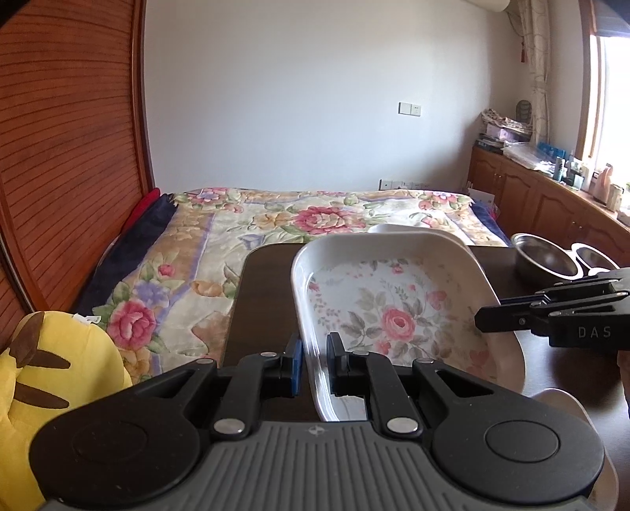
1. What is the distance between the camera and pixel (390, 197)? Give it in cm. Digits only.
130
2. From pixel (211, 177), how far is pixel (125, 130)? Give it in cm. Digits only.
118
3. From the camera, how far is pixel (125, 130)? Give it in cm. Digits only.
75
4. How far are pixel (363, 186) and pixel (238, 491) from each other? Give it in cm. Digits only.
218
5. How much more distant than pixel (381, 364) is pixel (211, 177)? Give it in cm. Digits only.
182
